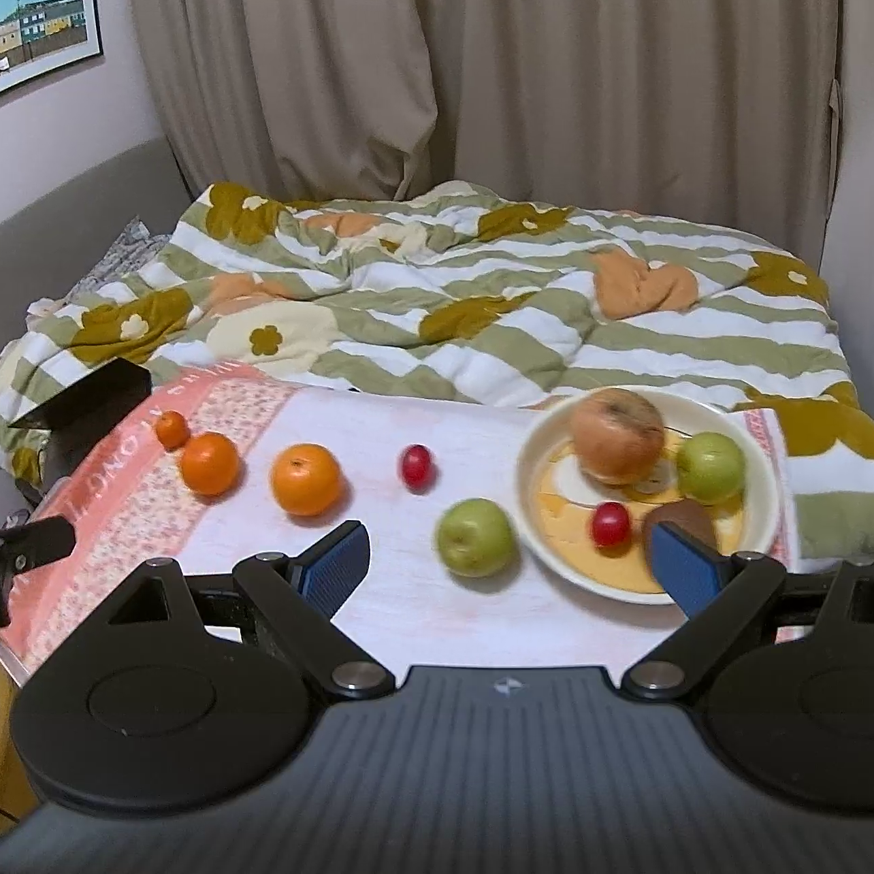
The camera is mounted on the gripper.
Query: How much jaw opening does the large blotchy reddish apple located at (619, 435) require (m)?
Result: 0.067 metres
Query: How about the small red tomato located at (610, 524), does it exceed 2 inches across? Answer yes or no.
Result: no
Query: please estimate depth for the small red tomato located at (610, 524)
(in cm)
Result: 33.2 centimetres
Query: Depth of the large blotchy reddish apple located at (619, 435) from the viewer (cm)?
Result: 34.4 centimetres
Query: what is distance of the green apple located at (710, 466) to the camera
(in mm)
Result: 337 millimetres
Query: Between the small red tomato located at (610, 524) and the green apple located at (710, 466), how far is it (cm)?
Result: 8.3 centimetres
